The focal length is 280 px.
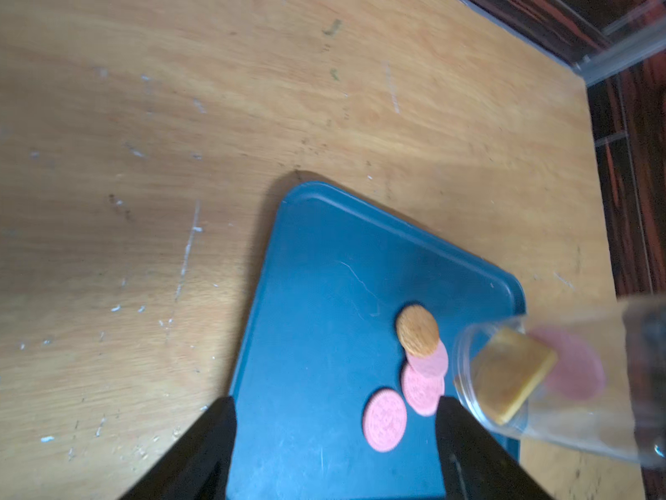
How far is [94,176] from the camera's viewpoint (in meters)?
0.16

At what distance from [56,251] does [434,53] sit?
38.1cm

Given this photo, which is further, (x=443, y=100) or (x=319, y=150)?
(x=443, y=100)

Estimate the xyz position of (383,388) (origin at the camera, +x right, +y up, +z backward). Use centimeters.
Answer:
(4.2, -10.9, -23.3)

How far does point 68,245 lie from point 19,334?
0.05m

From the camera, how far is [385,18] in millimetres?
294

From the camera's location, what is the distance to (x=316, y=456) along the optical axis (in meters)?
0.20

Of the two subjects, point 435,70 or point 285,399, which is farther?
point 435,70

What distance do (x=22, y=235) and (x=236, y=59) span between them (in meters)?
0.17

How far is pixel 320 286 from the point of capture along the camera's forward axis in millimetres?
217

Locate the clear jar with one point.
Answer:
[570, 380]

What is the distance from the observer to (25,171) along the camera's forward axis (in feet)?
0.48

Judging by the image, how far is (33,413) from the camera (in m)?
0.14

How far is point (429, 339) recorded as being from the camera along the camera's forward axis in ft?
0.82

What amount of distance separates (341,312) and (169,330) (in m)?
0.12

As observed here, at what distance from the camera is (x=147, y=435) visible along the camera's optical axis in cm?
15.7

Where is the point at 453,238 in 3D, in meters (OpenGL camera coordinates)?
(0.130, 0.011, -0.302)

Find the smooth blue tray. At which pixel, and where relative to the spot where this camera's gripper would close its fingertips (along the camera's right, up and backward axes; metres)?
(311, 303), offset (-0.016, 0.013, -0.117)

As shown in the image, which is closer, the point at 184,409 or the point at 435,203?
the point at 184,409
